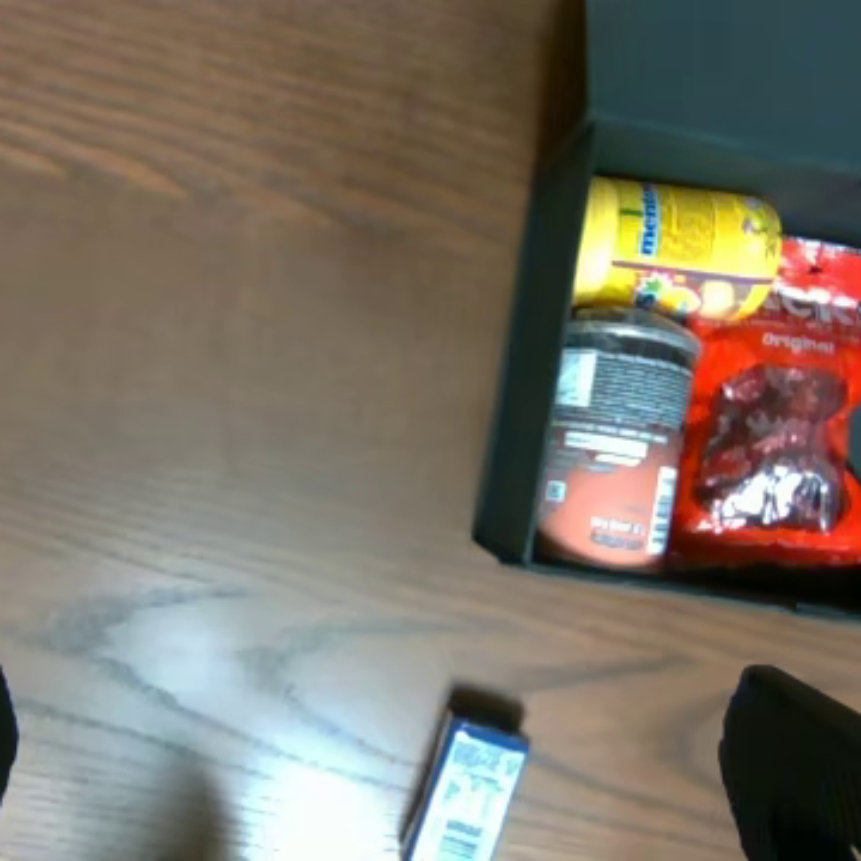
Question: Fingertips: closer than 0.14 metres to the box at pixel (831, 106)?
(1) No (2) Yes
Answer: 1

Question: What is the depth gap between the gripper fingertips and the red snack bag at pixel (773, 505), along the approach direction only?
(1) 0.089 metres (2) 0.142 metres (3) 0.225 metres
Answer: 3

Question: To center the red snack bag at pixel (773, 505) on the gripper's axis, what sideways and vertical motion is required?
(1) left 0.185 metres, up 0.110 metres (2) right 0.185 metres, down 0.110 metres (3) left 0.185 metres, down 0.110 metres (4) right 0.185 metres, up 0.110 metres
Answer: 2

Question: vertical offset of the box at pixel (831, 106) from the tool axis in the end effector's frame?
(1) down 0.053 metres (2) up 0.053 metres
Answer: 2

